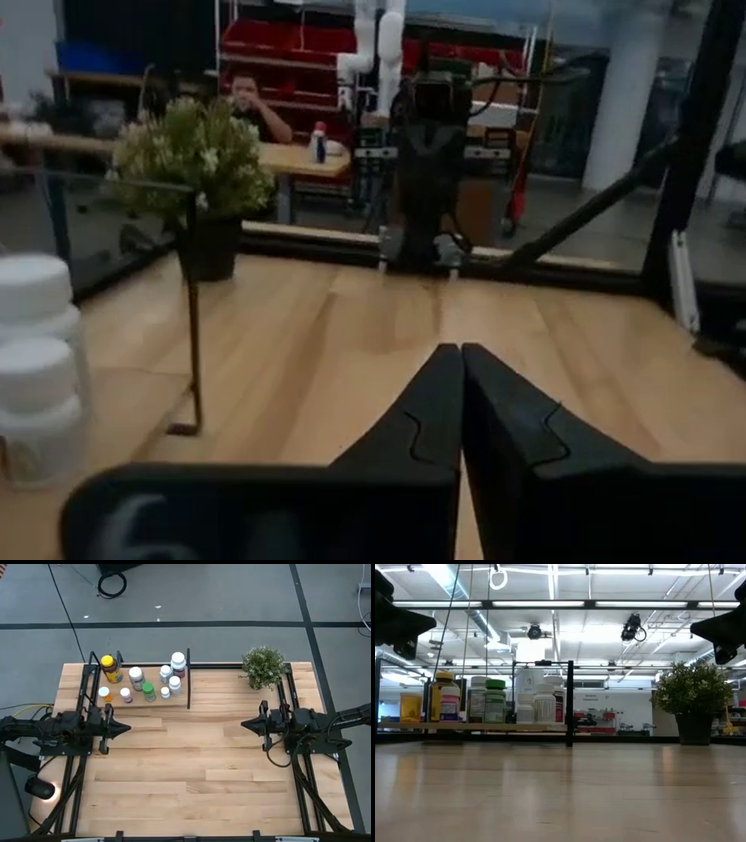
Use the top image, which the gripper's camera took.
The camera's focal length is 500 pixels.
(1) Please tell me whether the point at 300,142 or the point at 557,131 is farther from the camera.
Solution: The point at 557,131.
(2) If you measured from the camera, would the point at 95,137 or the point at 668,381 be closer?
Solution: The point at 668,381.
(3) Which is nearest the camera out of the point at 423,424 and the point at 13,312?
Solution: The point at 423,424.
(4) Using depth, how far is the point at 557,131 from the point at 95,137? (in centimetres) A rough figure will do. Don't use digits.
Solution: Four hundred thirty-one centimetres.
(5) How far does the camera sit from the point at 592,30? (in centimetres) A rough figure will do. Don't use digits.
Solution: Four hundred ninety-three centimetres.
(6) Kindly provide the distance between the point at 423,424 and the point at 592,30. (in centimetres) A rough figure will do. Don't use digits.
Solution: Five hundred ninety-three centimetres.
